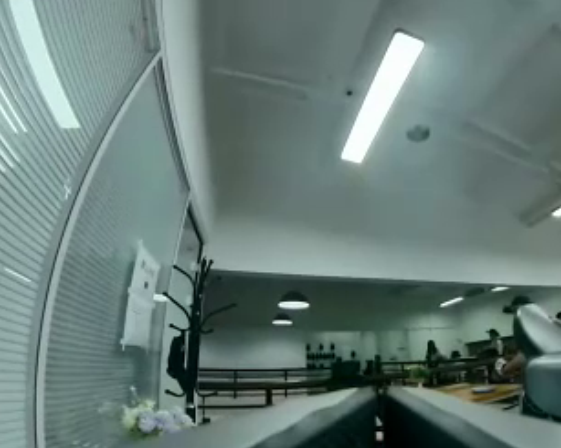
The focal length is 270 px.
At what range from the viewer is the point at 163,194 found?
1.595m

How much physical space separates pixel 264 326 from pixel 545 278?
531.2cm

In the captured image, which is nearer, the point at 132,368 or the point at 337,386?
the point at 132,368

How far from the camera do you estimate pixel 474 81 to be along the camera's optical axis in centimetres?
209.8

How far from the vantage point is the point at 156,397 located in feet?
4.618

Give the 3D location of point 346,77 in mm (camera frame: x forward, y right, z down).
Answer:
(2381, 531, -1362)

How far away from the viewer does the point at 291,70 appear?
2403 millimetres

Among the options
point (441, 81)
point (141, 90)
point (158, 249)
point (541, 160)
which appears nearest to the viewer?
point (141, 90)

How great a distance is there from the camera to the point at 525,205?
11.209 ft

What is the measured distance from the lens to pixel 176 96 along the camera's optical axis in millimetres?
1523

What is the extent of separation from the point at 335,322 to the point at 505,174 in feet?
12.541

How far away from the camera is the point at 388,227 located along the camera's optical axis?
3.320m

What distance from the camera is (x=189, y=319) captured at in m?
1.386

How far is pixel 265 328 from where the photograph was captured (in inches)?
204.24

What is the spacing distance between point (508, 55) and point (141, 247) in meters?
3.140

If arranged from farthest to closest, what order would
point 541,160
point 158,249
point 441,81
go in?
point 541,160 → point 441,81 → point 158,249

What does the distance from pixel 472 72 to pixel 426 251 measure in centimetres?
221.9

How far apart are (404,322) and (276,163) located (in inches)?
149.08

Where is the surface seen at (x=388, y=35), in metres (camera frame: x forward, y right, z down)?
(1.975, 0.779, -1.605)

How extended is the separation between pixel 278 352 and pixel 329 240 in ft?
9.672

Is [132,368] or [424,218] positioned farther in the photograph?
[424,218]

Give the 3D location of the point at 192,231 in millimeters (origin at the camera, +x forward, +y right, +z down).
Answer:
(2499, -764, 56)
